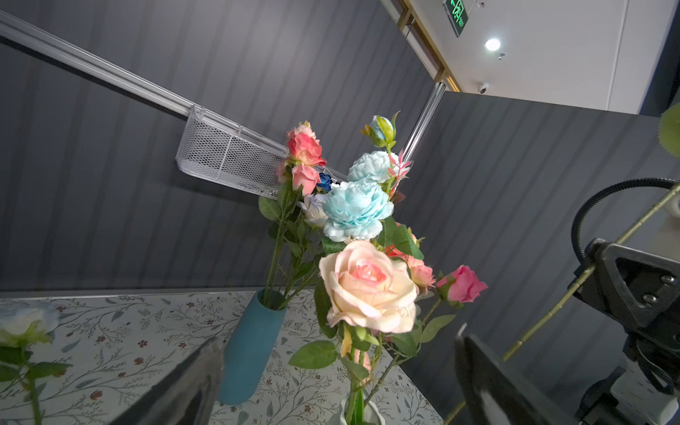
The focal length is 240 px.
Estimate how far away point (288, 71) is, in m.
0.63
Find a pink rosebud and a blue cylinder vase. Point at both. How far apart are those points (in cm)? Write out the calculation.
Pink rosebud: pixel (305, 176), depth ≈ 43.4 cm
Blue cylinder vase: pixel (251, 343), depth ≈ 45.8 cm
Gap in the image plane ≈ 31.5 cm
Depth gap = 45.8 − 43.4 = 2.4 cm
Distance = √(gap in the image plane² + depth gap²) = √(31.5² + 2.4²) = 31.6 cm
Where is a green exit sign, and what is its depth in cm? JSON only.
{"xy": [461, 15], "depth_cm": 185.7}
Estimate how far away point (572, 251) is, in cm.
63.4
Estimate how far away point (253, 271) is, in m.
0.84
